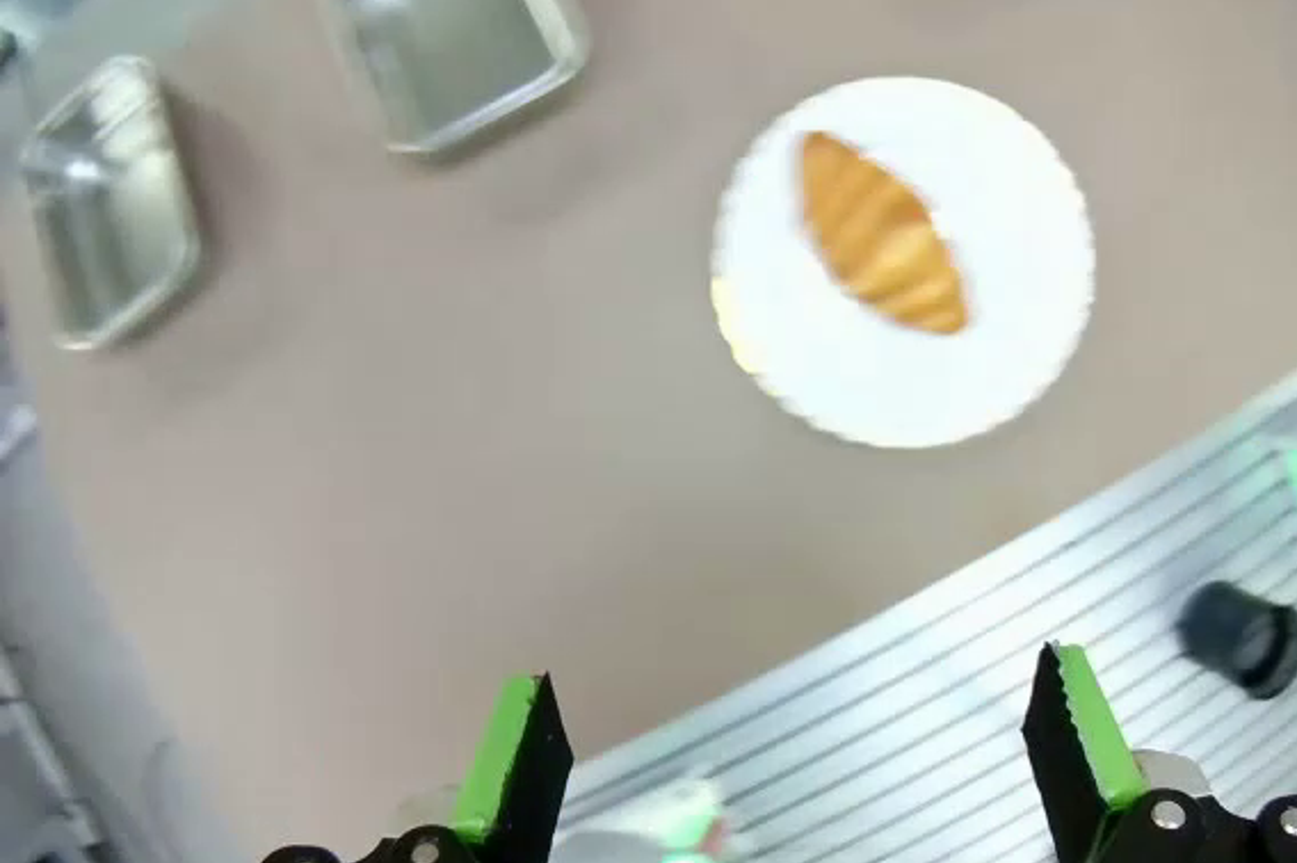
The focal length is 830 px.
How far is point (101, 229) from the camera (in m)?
0.465
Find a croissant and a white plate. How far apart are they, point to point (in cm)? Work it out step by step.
Croissant: at (880, 245), depth ~ 44.2 cm
White plate: at (880, 382), depth ~ 48.3 cm
Gap across the image ~ 7.3 cm
Depth gap = 48.3 - 44.2 = 4.1 cm
Distance = sqrt(gap across the image**2 + depth gap**2) = sqrt(7.3**2 + 4.1**2) = 8.4 cm
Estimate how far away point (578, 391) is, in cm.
49.0
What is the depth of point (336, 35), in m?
0.465
